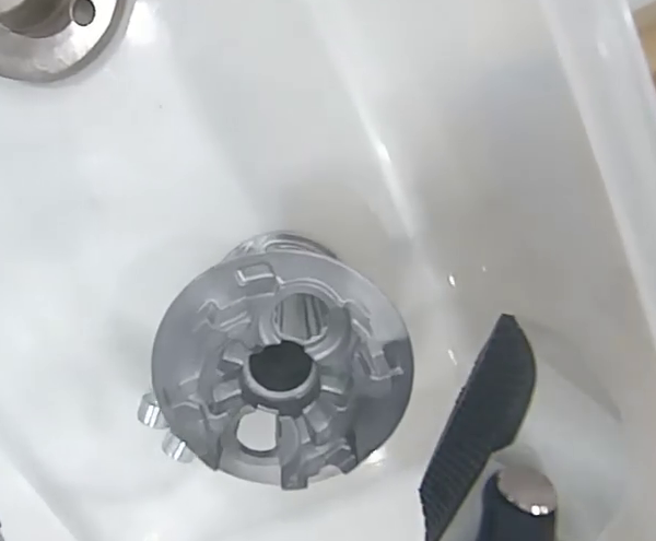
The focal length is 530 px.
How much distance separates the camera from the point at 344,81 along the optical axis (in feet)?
0.52

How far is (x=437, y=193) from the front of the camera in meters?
0.17

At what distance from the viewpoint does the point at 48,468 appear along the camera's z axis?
0.628 ft

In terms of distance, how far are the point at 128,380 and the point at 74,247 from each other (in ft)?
0.17

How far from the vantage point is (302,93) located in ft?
0.52

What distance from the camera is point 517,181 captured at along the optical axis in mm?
169

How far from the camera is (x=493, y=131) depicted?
0.17 m

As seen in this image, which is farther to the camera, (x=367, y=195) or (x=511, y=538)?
(x=367, y=195)

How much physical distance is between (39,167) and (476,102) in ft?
0.45

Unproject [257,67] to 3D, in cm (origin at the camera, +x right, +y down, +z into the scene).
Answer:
(-2.2, -5.9, 15.6)

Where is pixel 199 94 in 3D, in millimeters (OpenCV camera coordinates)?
(-40, -52, 157)

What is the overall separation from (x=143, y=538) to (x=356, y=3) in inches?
8.38

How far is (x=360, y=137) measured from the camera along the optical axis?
0.537 feet

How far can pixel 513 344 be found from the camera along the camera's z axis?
3.95 inches

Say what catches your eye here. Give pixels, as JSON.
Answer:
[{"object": "metal gear", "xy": [280, 402]}, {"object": "clear bin", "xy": [608, 249]}]

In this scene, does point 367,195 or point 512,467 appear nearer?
point 512,467

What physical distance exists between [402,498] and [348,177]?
125 millimetres
